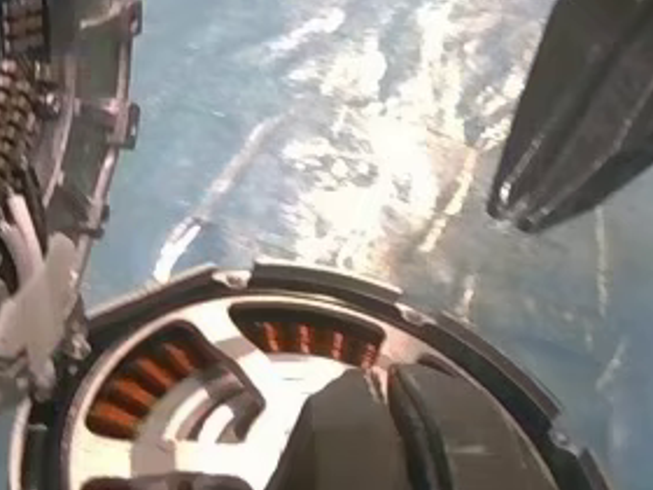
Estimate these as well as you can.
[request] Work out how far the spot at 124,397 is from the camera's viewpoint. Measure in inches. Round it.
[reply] About 5 in
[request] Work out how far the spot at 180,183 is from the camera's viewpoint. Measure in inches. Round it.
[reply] About 9 in
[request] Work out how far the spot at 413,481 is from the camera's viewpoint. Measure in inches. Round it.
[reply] About 3 in
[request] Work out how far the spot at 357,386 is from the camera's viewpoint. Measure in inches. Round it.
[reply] About 4 in
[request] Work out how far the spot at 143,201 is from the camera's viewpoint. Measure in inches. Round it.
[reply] About 9 in
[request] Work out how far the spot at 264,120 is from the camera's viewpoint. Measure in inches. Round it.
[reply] About 11 in
